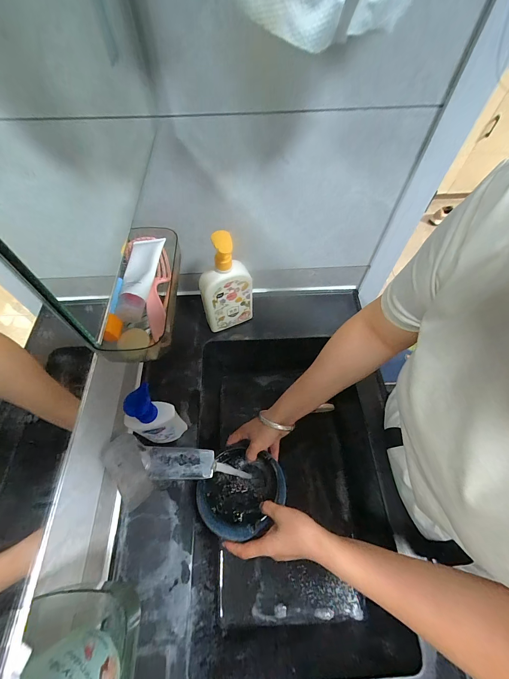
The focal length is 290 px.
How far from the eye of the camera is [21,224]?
51.4cm

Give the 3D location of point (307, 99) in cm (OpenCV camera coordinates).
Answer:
(7.1, -31.7, 37.7)

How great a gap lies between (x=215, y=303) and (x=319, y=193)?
268mm

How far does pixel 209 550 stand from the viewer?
496mm

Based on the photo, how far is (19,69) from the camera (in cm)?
32.8

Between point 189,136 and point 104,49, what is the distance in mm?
121

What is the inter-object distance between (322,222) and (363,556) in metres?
0.518

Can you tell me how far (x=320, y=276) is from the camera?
0.668 meters

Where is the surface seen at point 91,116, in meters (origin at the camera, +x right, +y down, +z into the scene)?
(-0.219, -0.299, 0.383)

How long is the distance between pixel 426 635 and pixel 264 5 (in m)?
0.611

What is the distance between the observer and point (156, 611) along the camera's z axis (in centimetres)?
40.6

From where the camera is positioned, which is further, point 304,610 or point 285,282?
point 285,282

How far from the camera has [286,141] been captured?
0.421 meters

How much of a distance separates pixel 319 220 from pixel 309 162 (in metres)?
0.112

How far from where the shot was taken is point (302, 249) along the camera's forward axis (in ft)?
1.961

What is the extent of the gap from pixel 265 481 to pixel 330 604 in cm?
24.9

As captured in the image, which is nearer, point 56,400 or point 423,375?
point 423,375

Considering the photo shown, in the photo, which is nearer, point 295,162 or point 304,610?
point 295,162

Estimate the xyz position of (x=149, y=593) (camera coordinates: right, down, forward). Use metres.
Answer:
(-0.152, 0.369, 0.415)

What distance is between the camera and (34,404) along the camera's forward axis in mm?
432

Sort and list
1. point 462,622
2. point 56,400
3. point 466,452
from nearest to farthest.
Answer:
point 466,452, point 462,622, point 56,400

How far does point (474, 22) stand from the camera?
0.332 meters

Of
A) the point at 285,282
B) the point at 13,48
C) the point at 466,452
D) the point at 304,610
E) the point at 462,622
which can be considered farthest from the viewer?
the point at 285,282
